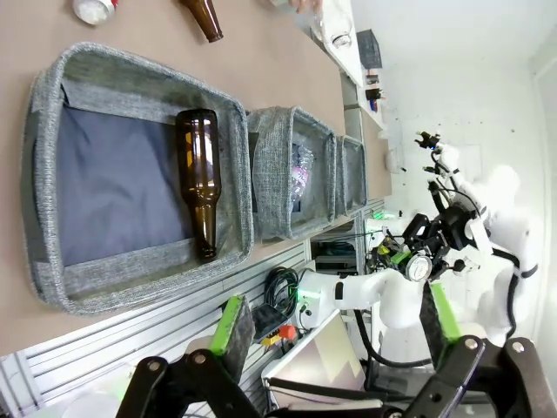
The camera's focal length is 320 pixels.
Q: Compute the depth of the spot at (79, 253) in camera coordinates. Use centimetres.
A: ~27 centimetres
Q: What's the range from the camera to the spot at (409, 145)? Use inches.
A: ~126 inches
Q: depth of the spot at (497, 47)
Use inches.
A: ~92 inches
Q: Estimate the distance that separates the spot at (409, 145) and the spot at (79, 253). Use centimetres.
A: ~345 centimetres
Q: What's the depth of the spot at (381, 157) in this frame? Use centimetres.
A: ~235 centimetres
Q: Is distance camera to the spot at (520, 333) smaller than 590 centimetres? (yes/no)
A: yes
